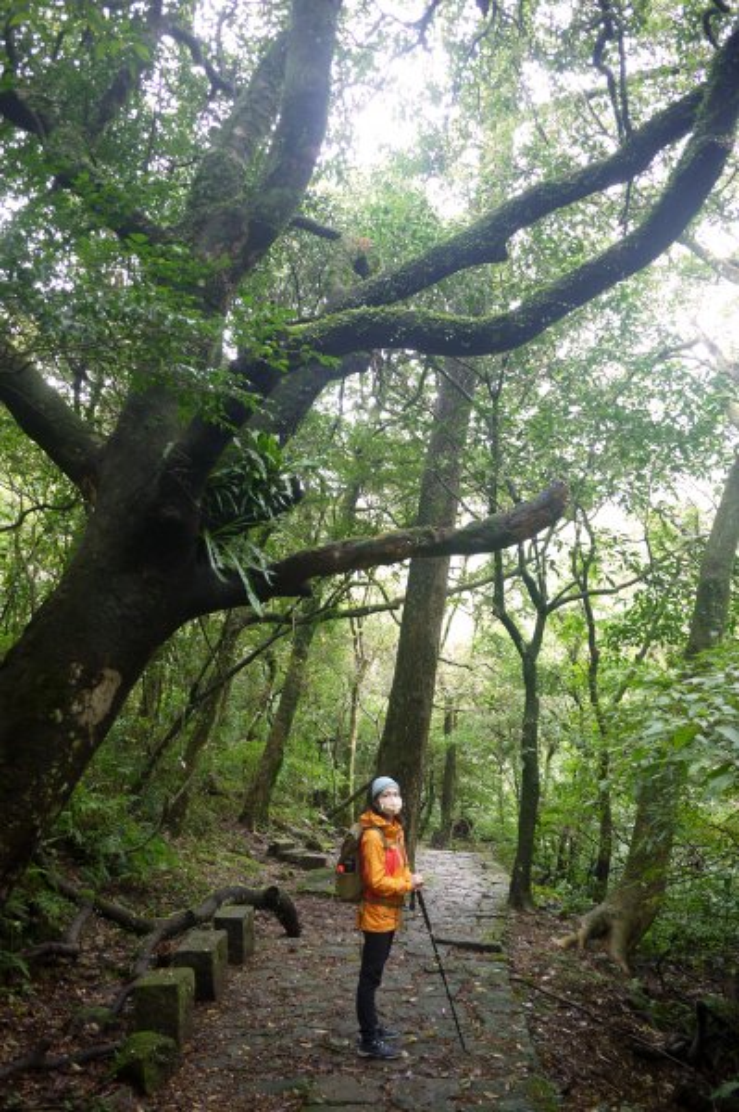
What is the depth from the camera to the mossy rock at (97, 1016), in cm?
469.9
